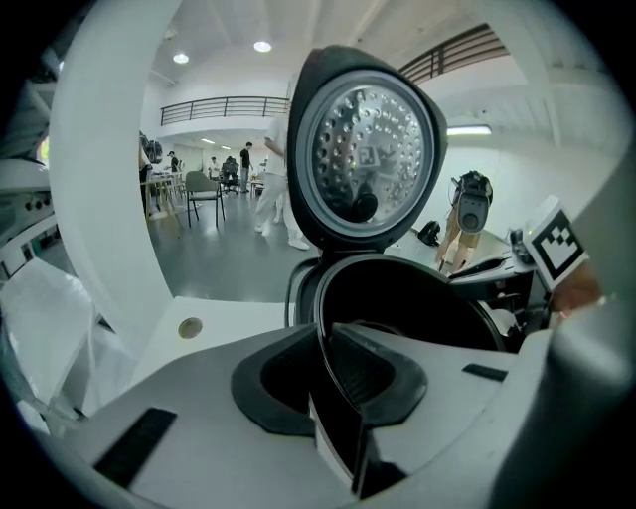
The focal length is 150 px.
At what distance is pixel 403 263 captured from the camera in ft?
0.56

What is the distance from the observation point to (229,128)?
3579 mm

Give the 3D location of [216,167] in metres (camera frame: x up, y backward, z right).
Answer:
(2.803, -3.959, -3.489)

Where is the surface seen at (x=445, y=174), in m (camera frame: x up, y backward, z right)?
(1.627, -2.387, 2.600)

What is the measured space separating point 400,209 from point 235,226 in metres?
2.38

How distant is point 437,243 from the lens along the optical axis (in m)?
2.77

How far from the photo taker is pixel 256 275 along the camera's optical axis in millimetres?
1318

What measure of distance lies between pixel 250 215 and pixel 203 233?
38.43 inches

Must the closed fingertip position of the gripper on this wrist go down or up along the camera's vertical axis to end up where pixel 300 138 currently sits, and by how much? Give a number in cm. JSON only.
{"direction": "up", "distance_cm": 17.1}

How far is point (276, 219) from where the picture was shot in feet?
7.85

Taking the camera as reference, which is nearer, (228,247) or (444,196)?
(228,247)

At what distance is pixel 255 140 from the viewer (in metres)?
4.02

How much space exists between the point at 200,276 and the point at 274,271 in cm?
70.5

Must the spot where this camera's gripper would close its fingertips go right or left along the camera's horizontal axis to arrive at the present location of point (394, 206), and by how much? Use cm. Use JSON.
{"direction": "right", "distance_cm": 11.6}

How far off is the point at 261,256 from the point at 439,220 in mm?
3542

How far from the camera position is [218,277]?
3.878 ft

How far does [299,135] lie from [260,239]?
193.8 centimetres

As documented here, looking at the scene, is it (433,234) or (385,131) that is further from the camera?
(433,234)

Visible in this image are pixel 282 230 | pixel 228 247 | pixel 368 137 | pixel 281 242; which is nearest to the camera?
pixel 368 137

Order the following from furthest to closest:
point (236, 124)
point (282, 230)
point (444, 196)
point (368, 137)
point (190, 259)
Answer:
point (236, 124) > point (444, 196) > point (282, 230) > point (190, 259) > point (368, 137)

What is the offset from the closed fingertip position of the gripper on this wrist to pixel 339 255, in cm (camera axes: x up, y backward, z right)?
(4.7, -12.7, 2.0)

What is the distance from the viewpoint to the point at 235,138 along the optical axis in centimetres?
380.3

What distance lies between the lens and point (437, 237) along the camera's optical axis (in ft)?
9.24

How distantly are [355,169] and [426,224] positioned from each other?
362.3 centimetres

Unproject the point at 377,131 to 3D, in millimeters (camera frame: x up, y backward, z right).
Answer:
(156, -156, 72)

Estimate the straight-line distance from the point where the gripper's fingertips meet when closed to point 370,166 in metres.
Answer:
0.20

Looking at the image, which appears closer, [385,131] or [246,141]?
[385,131]
